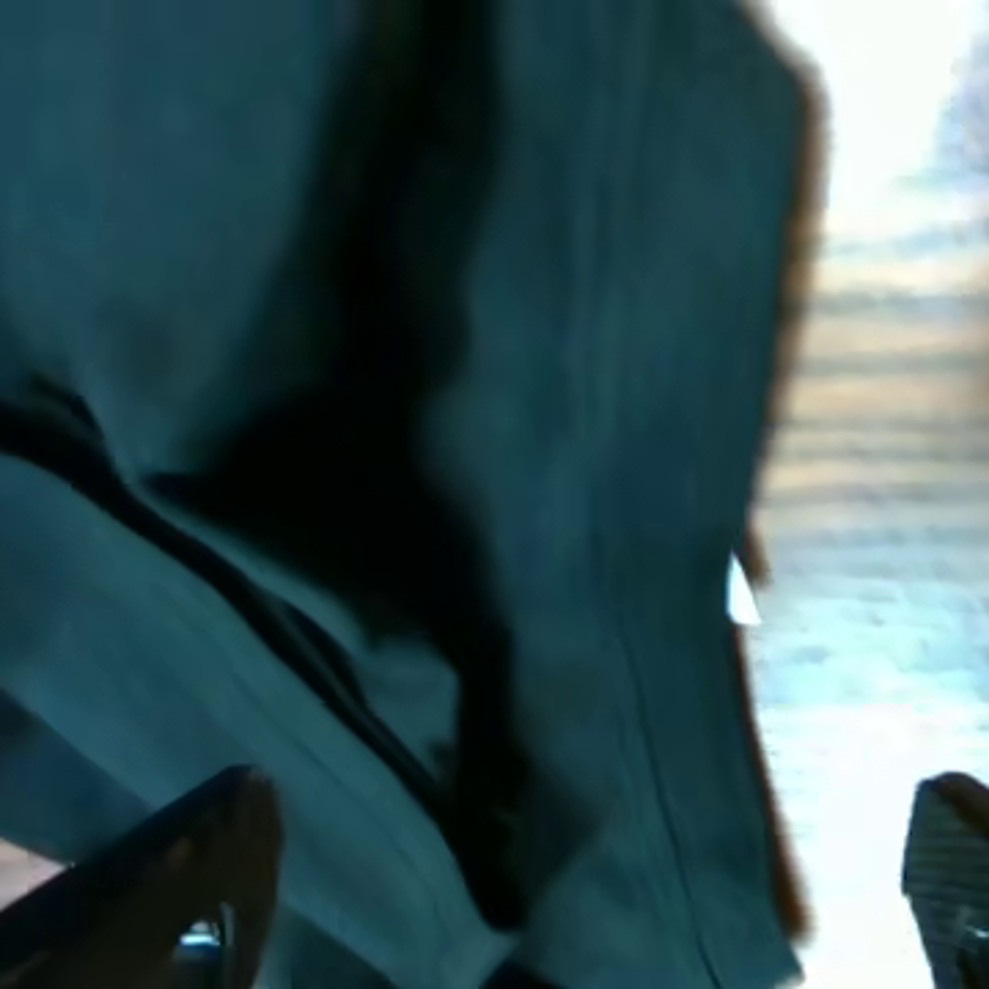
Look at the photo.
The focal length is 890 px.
**left/right distance from the fingertips to the dark garment near (407, 385)
I need it in mm. Positive means right.**
-33

**Does the TCP fall short of the dark garment near (407, 385) after 37 millimeters along its heading?**
Yes.

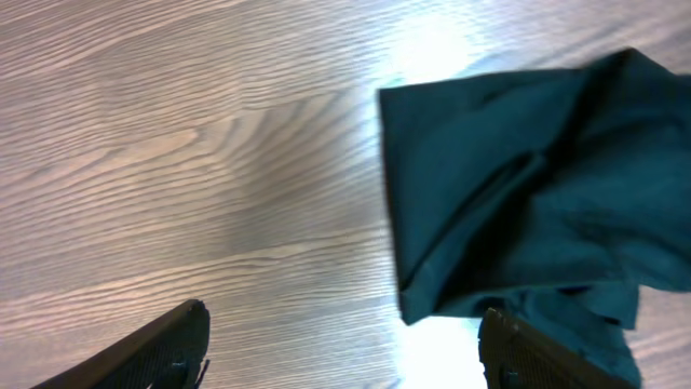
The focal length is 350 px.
**left/right distance from the fingertips to the dark garment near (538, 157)
I need it in mm. Count right as positive.**
164

**Does the TCP fall short of the dark garment after 130 millimeters along its heading?**
Yes.

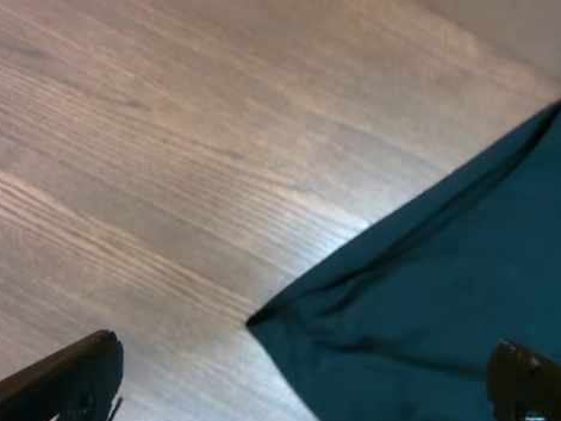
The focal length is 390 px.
**left/right distance from the fingertips to the dark cloth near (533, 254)
I need it in mm. Positive means right.**
241

**Does the TCP fall short of the dark cloth after 200 millimeters along its heading?**
Yes.

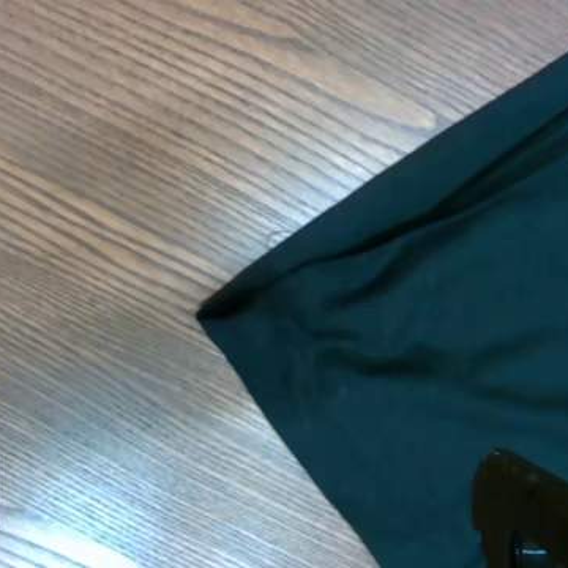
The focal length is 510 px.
**left/right distance from the fingertips to the black cloth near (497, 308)
I need it in mm. Count right as positive.**
138

**Does the TCP fall short of the black cloth after 95 millimeters along its heading?**
Yes.

